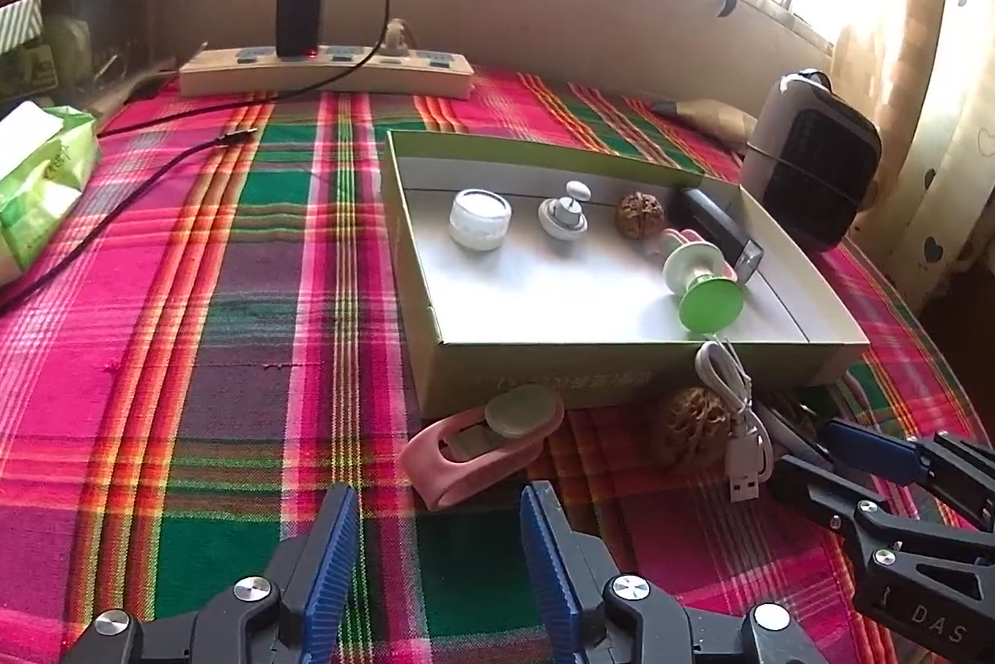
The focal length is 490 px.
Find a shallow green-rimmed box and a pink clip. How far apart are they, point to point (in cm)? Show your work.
Shallow green-rimmed box: pixel (580, 317), depth ~ 20.0 cm
Pink clip: pixel (501, 434), depth ~ 13.2 cm
Offset in the image plane ~ 5.9 cm
Depth offset = 20.0 - 13.2 = 6.8 cm
Straight-line distance = sqrt(offset in the image plane**2 + depth offset**2) = sqrt(5.9**2 + 6.8**2) = 9.0 cm
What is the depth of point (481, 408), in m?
0.138
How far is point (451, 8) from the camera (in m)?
0.432
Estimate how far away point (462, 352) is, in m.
0.131
